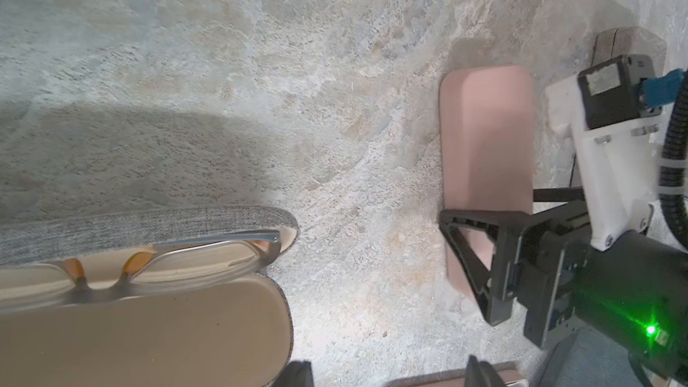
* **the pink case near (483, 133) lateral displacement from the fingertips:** right: 6 centimeters
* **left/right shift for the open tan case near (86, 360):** left: 13 centimeters
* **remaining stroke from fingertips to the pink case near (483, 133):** 16 centimeters
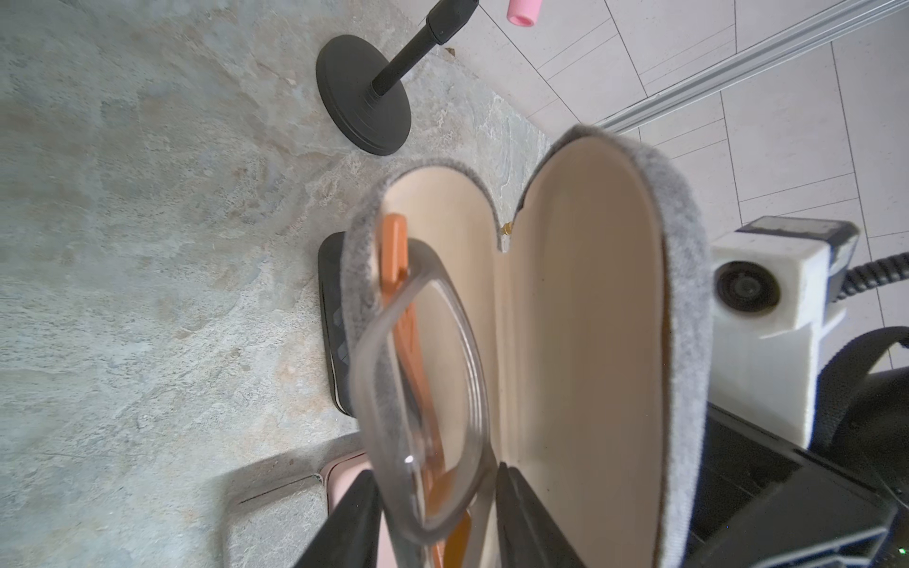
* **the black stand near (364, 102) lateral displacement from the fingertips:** left: 8 centimeters
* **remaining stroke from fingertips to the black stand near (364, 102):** 32 centimeters
